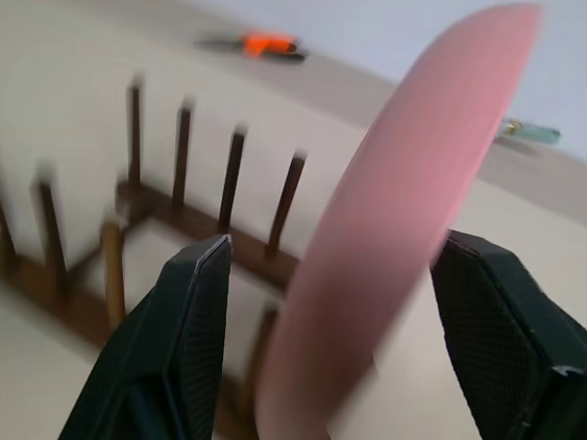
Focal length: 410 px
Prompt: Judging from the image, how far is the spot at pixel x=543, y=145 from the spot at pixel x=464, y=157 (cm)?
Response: 58.5 cm

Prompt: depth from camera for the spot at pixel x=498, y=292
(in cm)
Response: 7.0 cm

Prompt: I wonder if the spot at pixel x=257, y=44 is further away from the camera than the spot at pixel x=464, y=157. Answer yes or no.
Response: yes

